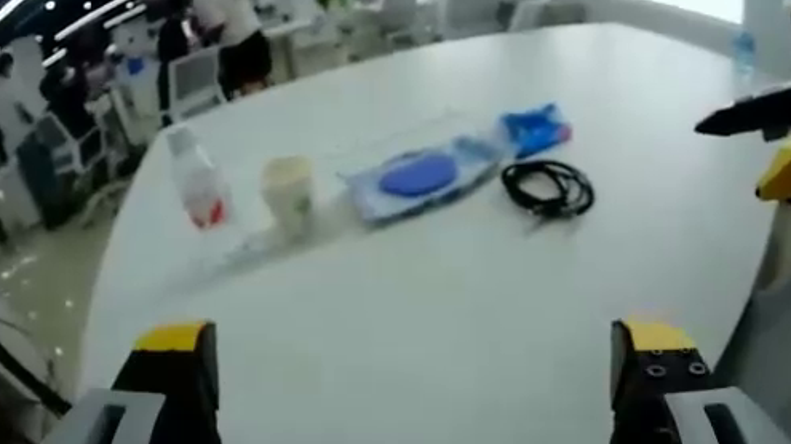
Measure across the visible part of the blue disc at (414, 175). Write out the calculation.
Real size ≈ 10.7 cm
Edges: (379, 185), (454, 164)
Size in the image = √((454 − 379)² + (185 − 164)²) = 78 px
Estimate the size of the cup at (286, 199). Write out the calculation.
Real size ≈ 9.5 cm
Edges: (286, 157), (286, 237)
Size in the image = 237 − 157 = 80 px
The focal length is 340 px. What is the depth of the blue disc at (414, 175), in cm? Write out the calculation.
Depth = focal length × real size / size in the image = 340 × 10.7 / 78 = 46.6 cm
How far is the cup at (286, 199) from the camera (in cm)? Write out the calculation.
Depth = focal length × real size / size in the image = 340 × 9.5 / 80 = 40.4 cm
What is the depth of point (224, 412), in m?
0.205
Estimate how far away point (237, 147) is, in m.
0.647
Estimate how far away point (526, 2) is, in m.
1.293
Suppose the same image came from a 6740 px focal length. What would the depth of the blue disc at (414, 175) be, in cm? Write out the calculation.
Depth = focal length × real size / size in the image = 6740 × 10.7 / 78 = 924.6 cm
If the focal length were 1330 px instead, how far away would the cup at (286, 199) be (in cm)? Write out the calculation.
Depth = focal length × real size / size in the image = 1330 × 9.5 / 80 = 157.9 cm
